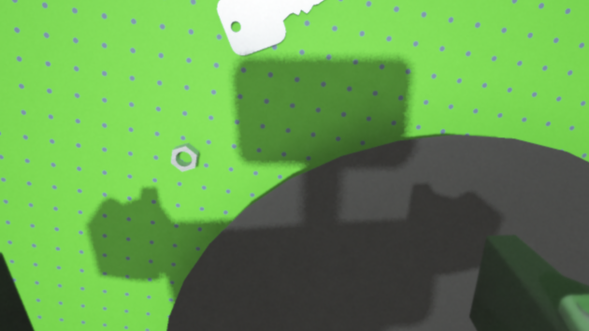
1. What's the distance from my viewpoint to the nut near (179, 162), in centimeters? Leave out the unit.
16.2
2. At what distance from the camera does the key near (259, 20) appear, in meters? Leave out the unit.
0.142
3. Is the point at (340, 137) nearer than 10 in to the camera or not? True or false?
true
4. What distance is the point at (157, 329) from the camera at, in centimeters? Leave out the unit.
19.8
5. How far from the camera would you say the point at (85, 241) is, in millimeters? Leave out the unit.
179
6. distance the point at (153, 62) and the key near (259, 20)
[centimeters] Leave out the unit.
4.3
